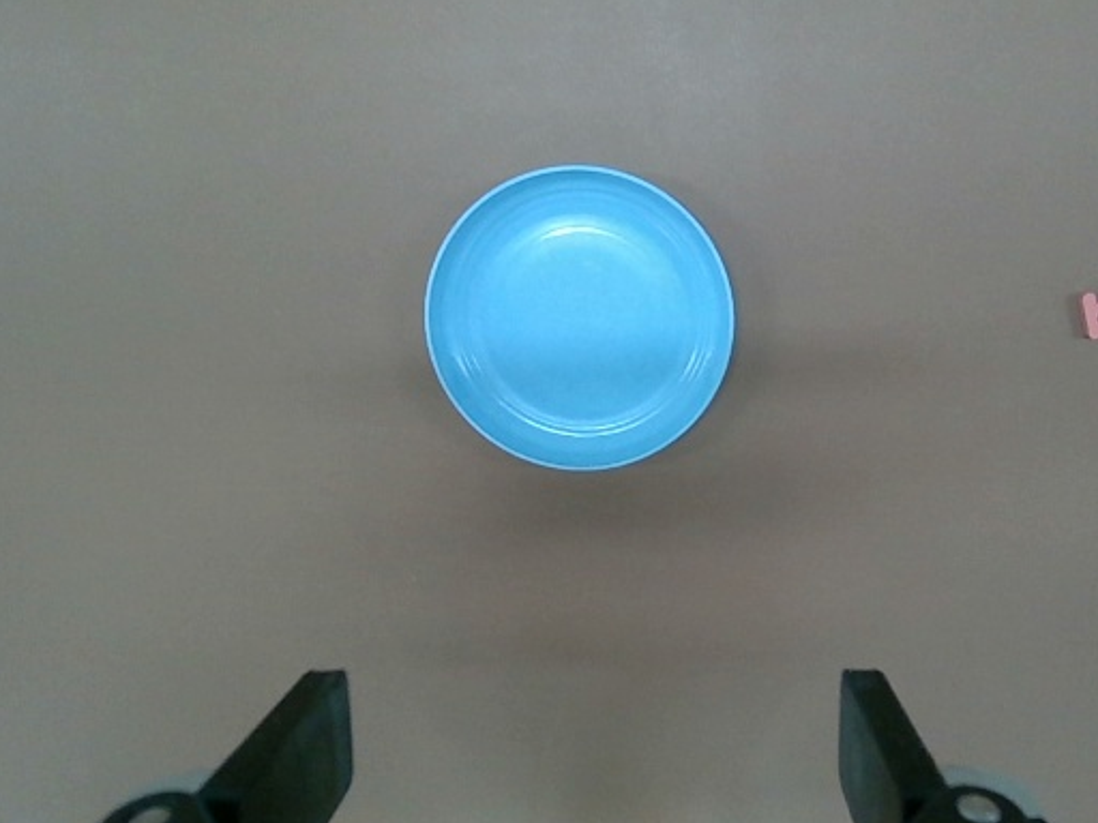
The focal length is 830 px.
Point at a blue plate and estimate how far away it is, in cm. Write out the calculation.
Location: (582, 316)
Opposite edges: (440, 248), (720, 388)
Size in pixels = √((720 − 440)² + (388 − 248)²) = 313 px
Actual size ≈ 19.9 cm
Distance = focal length × actual size ÷ size in pixels = 830 × 19.9 ÷ 313 = 52.8 cm
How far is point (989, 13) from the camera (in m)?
0.513
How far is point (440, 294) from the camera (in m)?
0.530
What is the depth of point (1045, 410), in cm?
56.8
